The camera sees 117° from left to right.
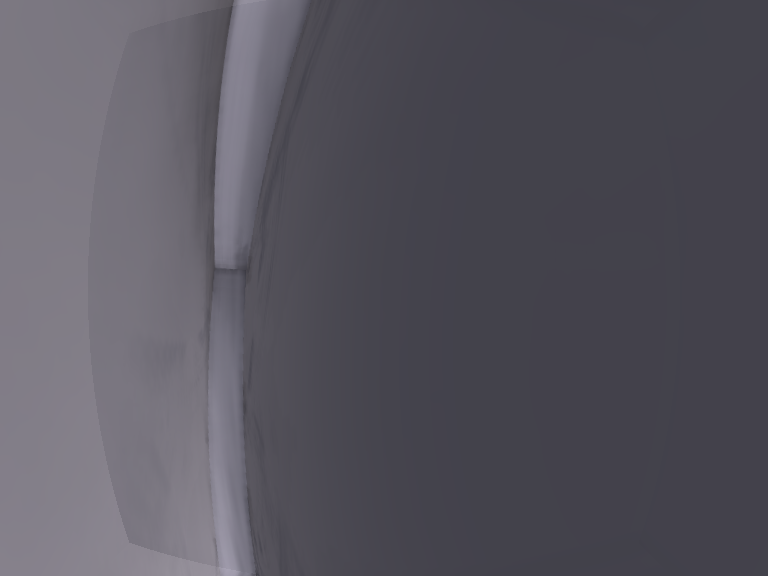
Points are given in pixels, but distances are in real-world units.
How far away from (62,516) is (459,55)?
27.9cm

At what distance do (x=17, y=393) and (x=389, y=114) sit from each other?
0.209m

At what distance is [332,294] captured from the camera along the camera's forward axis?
21.6cm

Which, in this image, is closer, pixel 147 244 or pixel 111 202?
pixel 111 202

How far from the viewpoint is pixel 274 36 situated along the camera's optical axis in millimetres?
675

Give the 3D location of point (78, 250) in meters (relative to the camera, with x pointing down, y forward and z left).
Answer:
(-0.022, 0.173, 0.183)

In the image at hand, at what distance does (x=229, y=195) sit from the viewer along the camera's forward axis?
3.954ft

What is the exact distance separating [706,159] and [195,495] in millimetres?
1045

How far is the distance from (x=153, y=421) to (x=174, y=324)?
8.74 inches

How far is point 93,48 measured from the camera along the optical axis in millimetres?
131

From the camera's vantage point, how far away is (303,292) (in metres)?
0.301

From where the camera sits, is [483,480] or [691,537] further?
[483,480]

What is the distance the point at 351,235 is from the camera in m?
0.191

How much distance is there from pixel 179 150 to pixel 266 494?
1.877ft

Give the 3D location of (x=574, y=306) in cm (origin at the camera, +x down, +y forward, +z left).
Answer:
(0.3, 6.3, -3.5)

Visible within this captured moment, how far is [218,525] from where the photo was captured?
1.289 metres

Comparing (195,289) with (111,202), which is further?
(195,289)

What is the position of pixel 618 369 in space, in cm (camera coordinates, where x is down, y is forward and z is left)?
(1.3, 5.2, -3.8)

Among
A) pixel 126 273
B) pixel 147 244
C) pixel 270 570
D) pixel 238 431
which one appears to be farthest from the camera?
pixel 238 431

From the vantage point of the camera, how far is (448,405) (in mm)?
98

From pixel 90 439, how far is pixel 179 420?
496mm

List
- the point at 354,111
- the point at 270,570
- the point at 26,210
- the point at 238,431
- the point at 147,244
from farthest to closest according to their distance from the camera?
the point at 238,431 → the point at 270,570 → the point at 147,244 → the point at 354,111 → the point at 26,210

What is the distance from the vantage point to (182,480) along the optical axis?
1.926 ft
